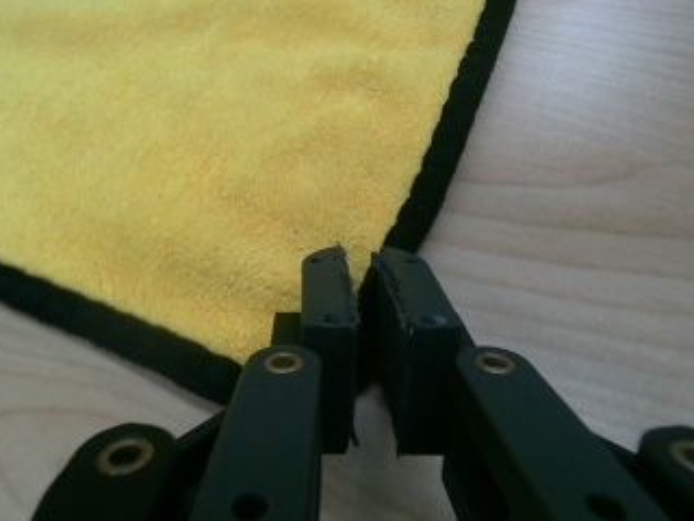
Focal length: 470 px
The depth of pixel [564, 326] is 0.11 metres.
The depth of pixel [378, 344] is 0.09 metres.
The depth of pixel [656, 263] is 0.12 metres.
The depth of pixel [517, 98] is 0.15 metres.
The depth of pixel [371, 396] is 0.09 metres.
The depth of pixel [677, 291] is 0.12 metres.
